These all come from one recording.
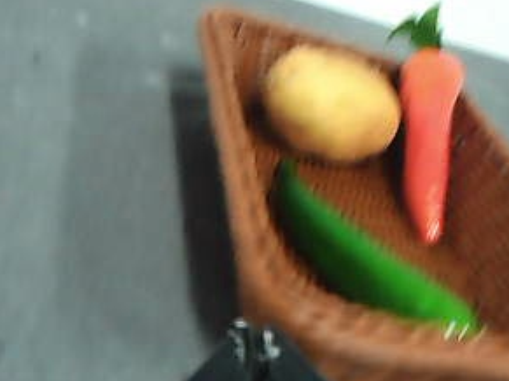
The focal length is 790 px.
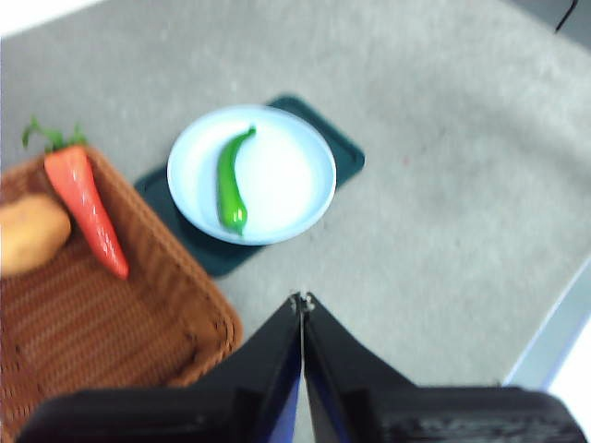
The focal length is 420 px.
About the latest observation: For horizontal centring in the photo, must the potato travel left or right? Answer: right
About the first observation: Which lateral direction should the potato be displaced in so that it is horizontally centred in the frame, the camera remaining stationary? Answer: left
